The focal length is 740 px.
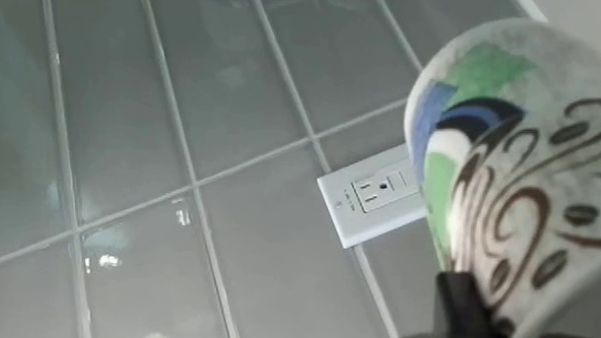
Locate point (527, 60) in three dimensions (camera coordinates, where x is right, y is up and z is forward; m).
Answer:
(0.055, 0.026, 0.181)

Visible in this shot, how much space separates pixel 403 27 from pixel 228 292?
0.286 m

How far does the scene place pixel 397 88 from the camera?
626 millimetres

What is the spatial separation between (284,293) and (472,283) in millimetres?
387

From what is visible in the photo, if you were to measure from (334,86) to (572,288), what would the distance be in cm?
53.8

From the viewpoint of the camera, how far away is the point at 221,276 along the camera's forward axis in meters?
0.559

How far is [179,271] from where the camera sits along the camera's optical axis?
1.876 feet

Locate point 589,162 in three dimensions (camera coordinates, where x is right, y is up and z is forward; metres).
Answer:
(0.053, 0.001, 0.136)

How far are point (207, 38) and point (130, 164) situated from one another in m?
0.156

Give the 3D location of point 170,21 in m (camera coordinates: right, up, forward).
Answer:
(-0.129, 0.145, 0.769)

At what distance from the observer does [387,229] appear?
53.9cm

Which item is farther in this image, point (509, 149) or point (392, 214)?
point (392, 214)

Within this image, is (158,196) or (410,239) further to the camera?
(158,196)

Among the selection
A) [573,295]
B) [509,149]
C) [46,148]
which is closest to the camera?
[573,295]

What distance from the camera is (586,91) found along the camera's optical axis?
158 mm

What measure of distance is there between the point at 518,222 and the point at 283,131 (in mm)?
499

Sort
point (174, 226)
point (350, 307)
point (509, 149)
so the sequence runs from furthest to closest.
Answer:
1. point (174, 226)
2. point (350, 307)
3. point (509, 149)

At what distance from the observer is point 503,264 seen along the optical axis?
13.6cm

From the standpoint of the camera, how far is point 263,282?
0.545 metres

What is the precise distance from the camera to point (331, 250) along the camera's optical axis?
0.545m

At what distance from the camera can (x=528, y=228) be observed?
0.441ft

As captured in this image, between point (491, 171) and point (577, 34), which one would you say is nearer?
point (491, 171)

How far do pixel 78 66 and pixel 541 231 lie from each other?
695 mm
